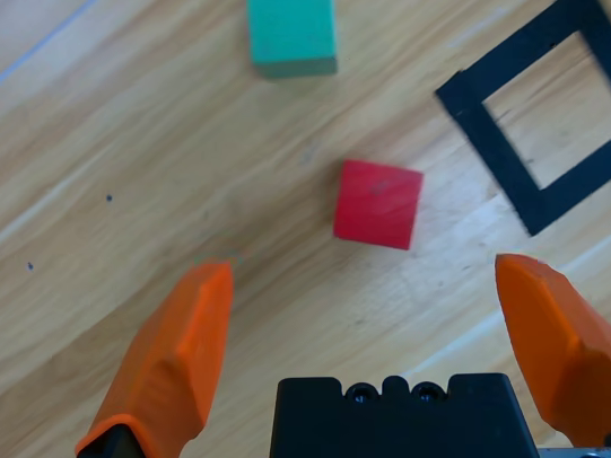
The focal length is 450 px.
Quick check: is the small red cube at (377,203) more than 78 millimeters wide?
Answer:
Nope.
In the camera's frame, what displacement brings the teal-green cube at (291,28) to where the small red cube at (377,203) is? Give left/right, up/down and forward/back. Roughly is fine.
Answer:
41 millimeters to the right / 81 millimeters down / 14 millimeters forward.
